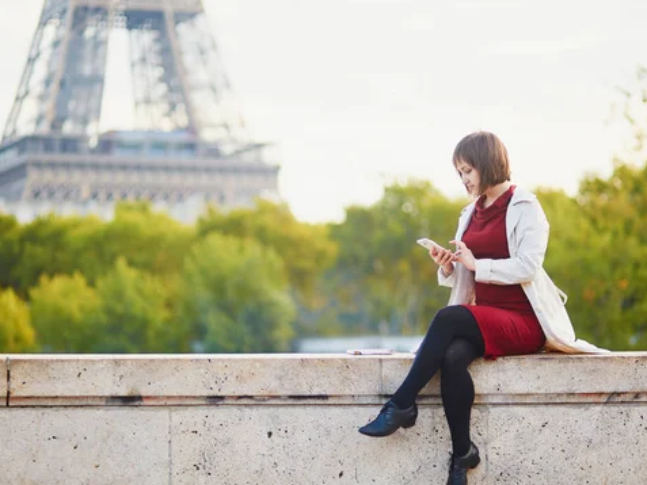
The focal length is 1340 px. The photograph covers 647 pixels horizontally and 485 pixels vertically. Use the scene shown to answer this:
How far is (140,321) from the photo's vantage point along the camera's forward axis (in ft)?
164

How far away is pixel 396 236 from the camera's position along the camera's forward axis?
193 ft

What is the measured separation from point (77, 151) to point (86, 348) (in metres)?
29.1

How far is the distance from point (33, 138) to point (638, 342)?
153ft

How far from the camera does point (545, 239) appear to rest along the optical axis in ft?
23.6

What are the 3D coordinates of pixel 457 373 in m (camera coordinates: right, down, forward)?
(0.69, 0.67, 6.86)

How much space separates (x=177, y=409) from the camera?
7.15 m

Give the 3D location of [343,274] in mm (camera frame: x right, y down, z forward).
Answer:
(986, 1545, 65136)

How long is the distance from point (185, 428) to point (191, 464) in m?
0.20

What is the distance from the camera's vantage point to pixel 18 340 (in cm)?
4696

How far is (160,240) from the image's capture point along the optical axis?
59232 millimetres

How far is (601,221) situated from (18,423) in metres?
33.4

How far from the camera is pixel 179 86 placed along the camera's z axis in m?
78.9

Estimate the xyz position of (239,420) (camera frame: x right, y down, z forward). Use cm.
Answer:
(-45, 95, 719)

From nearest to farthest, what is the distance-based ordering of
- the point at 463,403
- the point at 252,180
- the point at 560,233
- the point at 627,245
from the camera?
the point at 463,403
the point at 627,245
the point at 560,233
the point at 252,180

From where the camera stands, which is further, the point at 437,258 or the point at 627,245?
the point at 627,245

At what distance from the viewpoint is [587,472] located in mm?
7409

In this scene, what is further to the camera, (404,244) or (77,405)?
(404,244)

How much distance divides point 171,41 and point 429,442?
72.1 meters

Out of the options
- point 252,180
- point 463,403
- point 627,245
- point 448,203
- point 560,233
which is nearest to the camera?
point 463,403

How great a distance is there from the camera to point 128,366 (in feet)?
23.0

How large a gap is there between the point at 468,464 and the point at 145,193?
71.2 meters

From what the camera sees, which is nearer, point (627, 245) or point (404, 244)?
point (627, 245)
